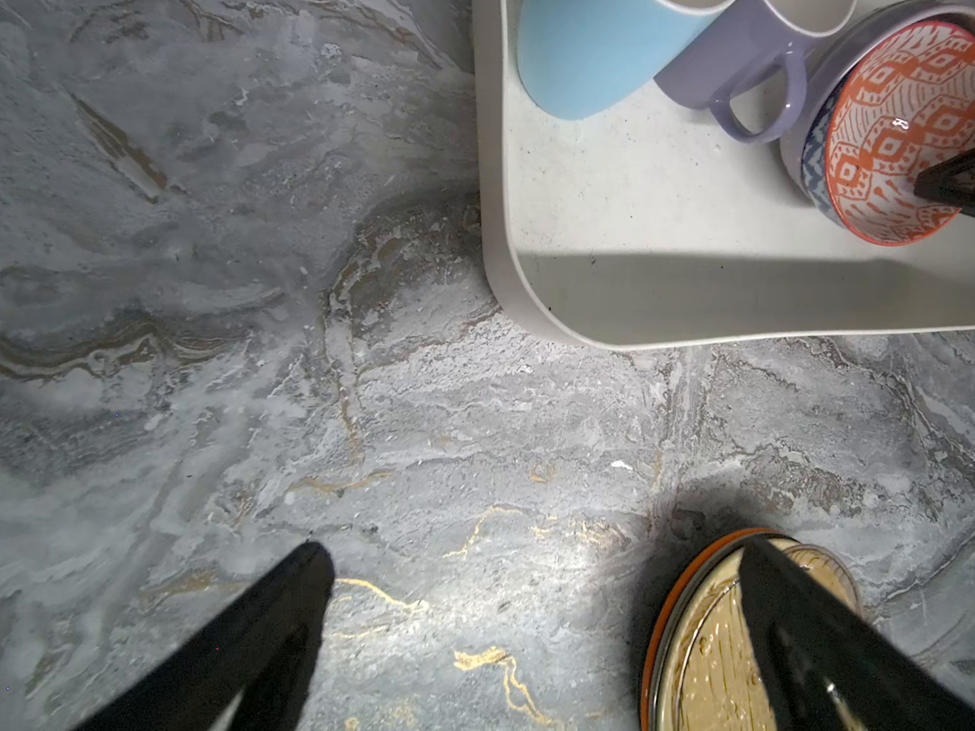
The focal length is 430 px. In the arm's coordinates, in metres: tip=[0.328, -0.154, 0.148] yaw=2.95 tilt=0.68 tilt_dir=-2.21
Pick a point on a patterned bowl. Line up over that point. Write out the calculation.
Patterned bowl: at (914, 111)
Where the gripper would land: (446, 464)
Gap right in the picture ≈ 0.281 m
Gap up in the picture ≈ 0.197 m
Picture right, in the arm's axes = (cos(yaw), sin(yaw)) = (cos(2.95), sin(2.95)) = (-0.982, 0.190)
Picture up, in the arm's axes = (-sin(yaw), cos(yaw)) = (-0.190, -0.982)
Move = gap right × picture right + gap up × picture up = 0.281 × (-0.982, 0.190) + 0.197 × (-0.190, -0.982) = (-0.313, -0.140) m
Goal = tip + move = (0.328, -0.154) + (-0.313, -0.140) = (0.015, -0.294) m
Distance to move = √((-0.313)² + (-0.140)²) = 0.343 m
Lined up to begin with (within 0.02 m)? 0.343 ≥ 0.02, so no
